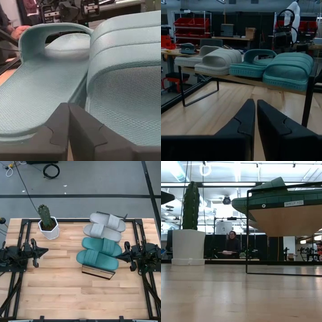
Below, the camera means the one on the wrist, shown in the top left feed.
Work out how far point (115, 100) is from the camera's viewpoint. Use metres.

0.141m

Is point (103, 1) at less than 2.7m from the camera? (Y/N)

Y

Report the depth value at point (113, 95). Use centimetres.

14.2cm

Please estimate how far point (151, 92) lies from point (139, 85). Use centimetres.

1.0cm

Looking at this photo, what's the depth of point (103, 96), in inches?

5.7in

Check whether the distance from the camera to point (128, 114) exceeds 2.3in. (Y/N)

Y

